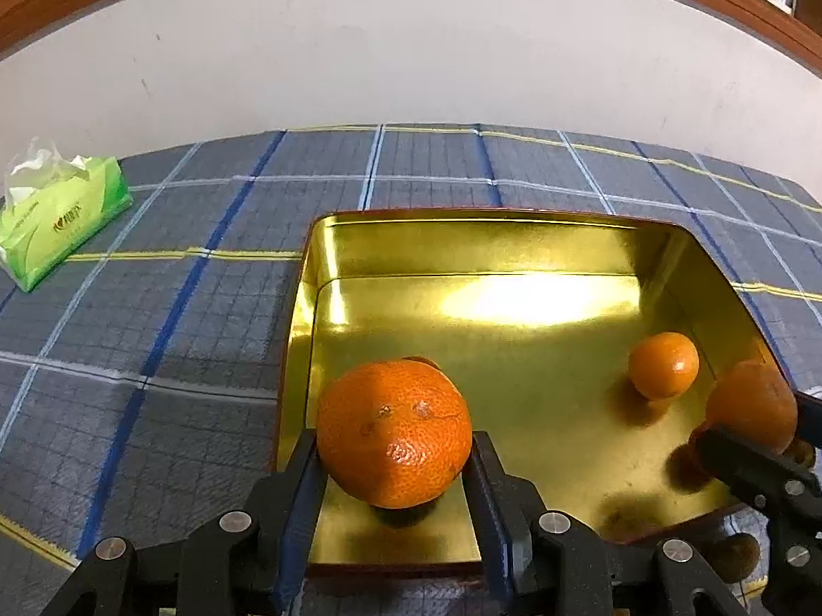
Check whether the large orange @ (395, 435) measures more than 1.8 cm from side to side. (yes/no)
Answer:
yes
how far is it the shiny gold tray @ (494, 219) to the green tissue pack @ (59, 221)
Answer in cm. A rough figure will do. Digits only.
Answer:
33
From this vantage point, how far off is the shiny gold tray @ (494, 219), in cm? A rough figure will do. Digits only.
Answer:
23
